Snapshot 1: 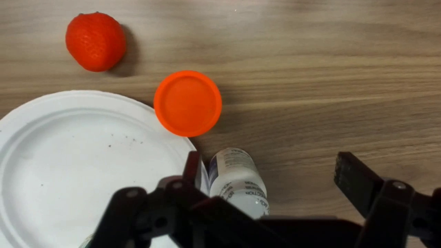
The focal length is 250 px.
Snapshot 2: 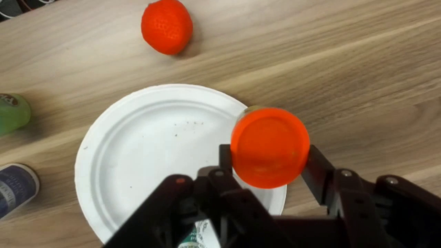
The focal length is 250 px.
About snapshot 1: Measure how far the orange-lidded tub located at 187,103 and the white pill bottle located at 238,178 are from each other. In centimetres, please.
6.9 cm
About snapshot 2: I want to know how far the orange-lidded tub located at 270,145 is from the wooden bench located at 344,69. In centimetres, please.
14.9 cm
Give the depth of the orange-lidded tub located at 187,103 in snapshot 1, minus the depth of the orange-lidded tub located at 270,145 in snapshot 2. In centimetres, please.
3.3 cm
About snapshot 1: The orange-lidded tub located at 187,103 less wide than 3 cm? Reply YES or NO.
NO
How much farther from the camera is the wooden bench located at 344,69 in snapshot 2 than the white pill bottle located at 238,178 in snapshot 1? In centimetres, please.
6.3 cm
